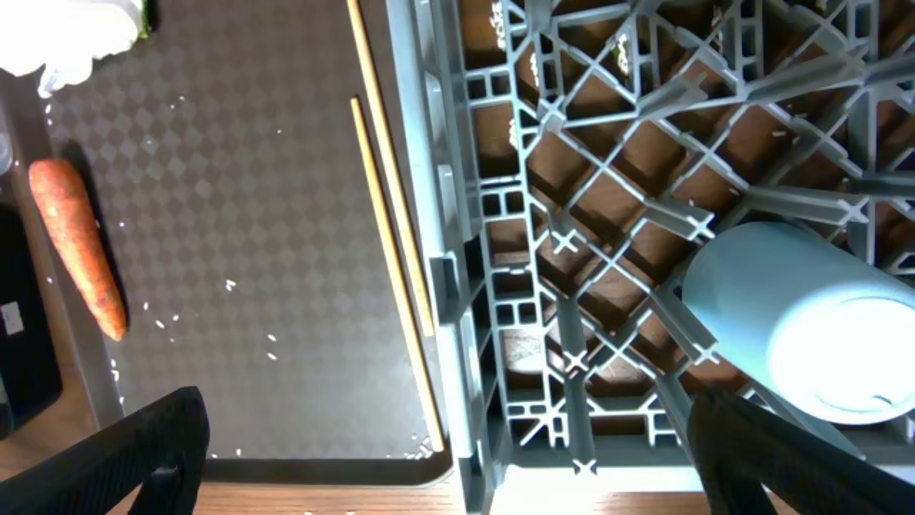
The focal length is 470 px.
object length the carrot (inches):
5
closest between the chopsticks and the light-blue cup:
light-blue cup
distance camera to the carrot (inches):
13
